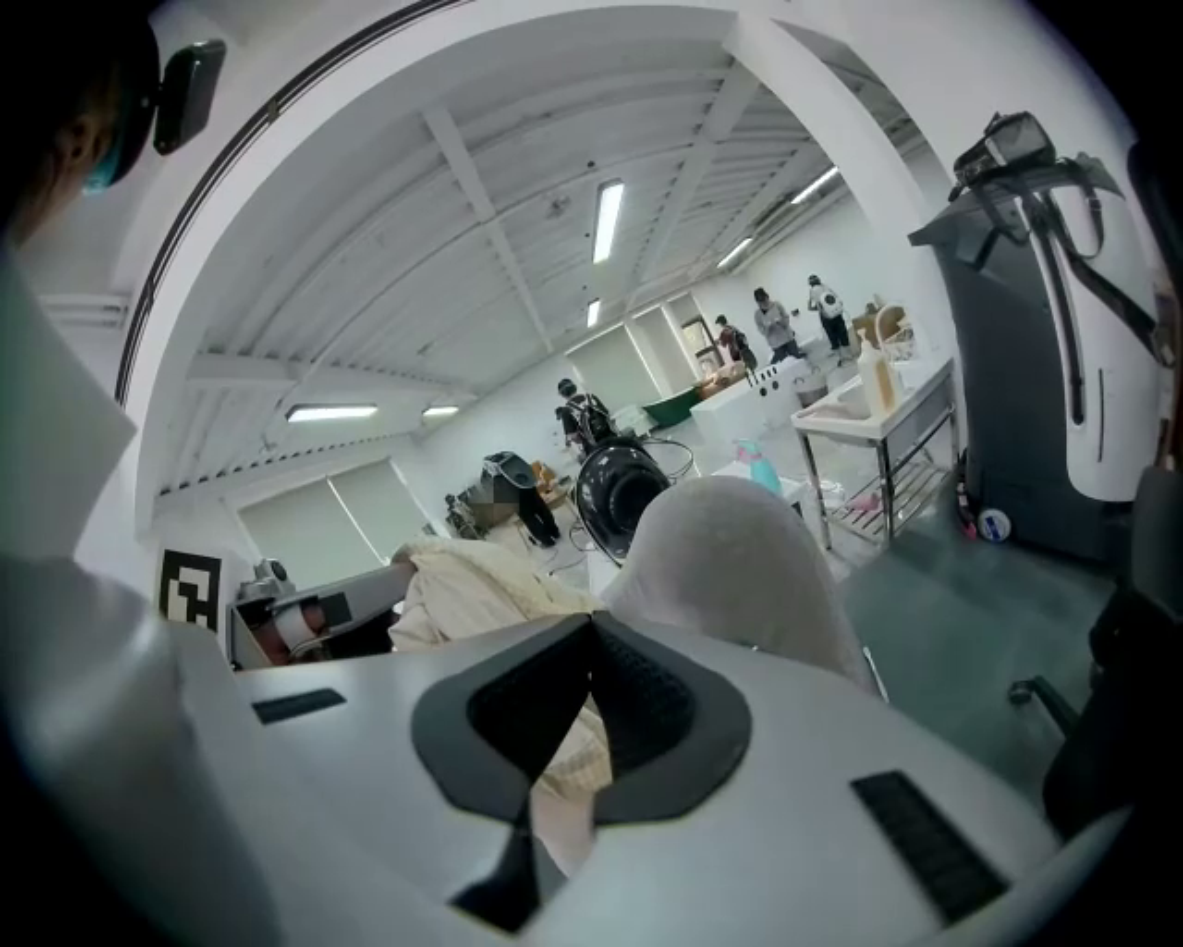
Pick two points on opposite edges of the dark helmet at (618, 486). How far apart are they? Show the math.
True size ≈ 28.9 cm
Opposite edges: (590, 531), (642, 450)
Apparent size = √((642 − 590)² + (531 − 450)²) = 96 px
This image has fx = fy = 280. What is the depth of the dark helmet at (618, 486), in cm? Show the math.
Distance from the camera = focal length × true size / apparent size = 280 × 28.9 / 96 = 84.3 cm
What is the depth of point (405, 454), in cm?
513.7
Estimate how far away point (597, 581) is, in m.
0.87
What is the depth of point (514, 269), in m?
2.22
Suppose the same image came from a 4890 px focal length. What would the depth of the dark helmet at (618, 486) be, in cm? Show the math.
Distance from the camera = focal length × true size / apparent size = 4890 × 28.9 / 96 = 1472.1 cm
